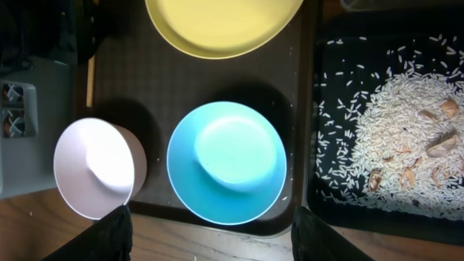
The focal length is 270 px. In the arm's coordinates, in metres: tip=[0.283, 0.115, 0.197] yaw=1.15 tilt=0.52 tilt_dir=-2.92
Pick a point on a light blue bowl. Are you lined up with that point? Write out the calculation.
Light blue bowl: pixel (226, 153)
Going straight down, the gripper lands at: (270, 161)
Offset right in the image ≈ -0.049 m
Offset up in the image ≈ 0.007 m
Image right, in the arm's axes = (cos(yaw), sin(yaw)) = (cos(1.15), sin(1.15)) = (0.408, 0.913)
Image up, in the arm's axes = (-sin(yaw), cos(yaw)) = (-0.913, 0.408)
Move = offset right × image right + offset up × image up = -0.049 × (0.408, 0.913) + 0.007 × (-0.913, 0.408) = (-0.026, -0.042) m
New position = tip + move = (0.283, 0.115) + (-0.026, -0.042) = (0.257, 0.073) m
Distance to move = √((-0.026)² + (-0.042)²) = 0.049 m
Lined up (within 0.02 m)? 0.049 ≥ 0.02, so no
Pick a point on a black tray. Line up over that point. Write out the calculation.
Black tray: pixel (155, 82)
Going straight down, the gripper lands at: (270, 161)
Offset right in the image ≈ -0.141 m
Offset up in the image ≈ 0.092 m
Image right, in the arm's axes = (cos(yaw), sin(yaw)) = (cos(1.15), sin(1.15)) = (0.408, 0.913)
Image up, in the arm's axes = (-sin(yaw), cos(yaw)) = (-0.913, 0.408)
Move = offset right × image right + offset up × image up = -0.141 × (0.408, 0.913) + 0.092 × (-0.913, 0.408) = (-0.142, -0.091) m
New position = tip + move = (0.283, 0.115) + (-0.142, -0.091) = (0.141, 0.024) m
Distance to move = √((-0.142)² + (-0.091)²) = 0.169 m
Lined up before the move (within 0.02 m)? 0.169 ≥ 0.02, so no
